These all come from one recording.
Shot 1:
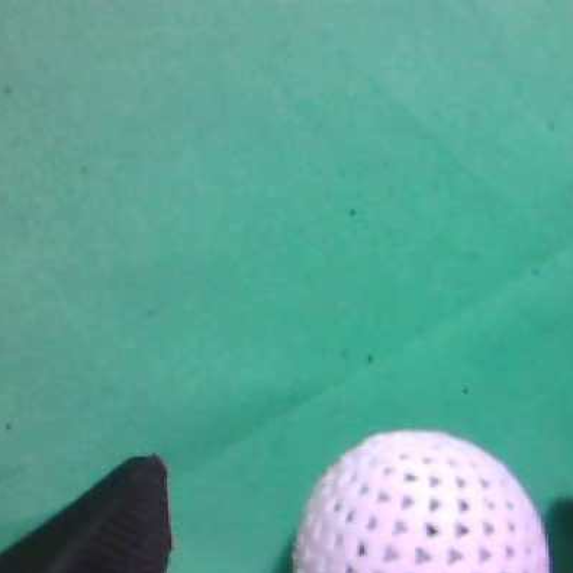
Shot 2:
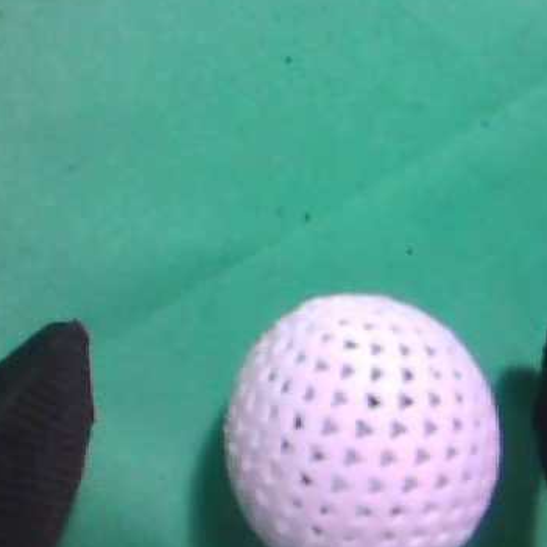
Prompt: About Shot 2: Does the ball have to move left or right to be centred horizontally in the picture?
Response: left

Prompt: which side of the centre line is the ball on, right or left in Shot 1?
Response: right

